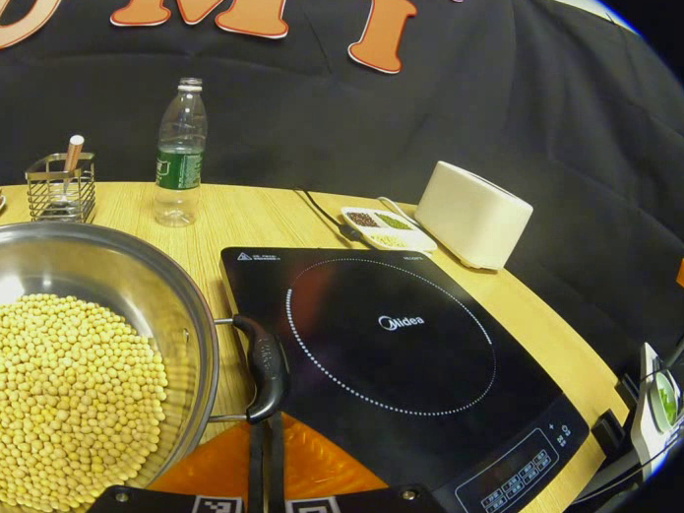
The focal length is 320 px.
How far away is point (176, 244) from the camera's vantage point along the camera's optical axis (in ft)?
1.107

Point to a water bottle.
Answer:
(178, 155)

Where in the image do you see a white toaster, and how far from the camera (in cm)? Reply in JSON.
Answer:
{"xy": [478, 214], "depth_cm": 48.8}

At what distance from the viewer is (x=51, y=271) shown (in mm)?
184

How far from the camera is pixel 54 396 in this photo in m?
0.116

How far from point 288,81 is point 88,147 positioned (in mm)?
452

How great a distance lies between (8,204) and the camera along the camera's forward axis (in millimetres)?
279

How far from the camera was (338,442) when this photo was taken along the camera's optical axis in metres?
0.142

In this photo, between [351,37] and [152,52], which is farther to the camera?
[351,37]

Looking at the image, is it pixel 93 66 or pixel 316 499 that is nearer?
pixel 316 499

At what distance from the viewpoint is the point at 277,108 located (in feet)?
1.944

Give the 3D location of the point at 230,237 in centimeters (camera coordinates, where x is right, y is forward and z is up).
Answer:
(-14.3, 39.0, 2.9)

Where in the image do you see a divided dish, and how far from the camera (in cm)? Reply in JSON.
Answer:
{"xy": [385, 224], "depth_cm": 52.7}

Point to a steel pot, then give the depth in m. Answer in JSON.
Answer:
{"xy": [96, 255], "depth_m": 0.196}

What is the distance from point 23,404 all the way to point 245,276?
8.12 inches

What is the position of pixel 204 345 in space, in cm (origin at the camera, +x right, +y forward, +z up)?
(-7.4, 15.5, -5.6)

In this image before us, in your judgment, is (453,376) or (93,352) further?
(453,376)

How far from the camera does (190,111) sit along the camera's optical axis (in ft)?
1.041

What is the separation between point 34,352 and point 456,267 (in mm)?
563

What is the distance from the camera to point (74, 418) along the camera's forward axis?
11.1 cm

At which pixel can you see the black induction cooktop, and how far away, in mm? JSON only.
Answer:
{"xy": [393, 342], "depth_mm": 231}

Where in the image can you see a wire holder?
(61, 189)

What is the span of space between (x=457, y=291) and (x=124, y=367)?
330 mm
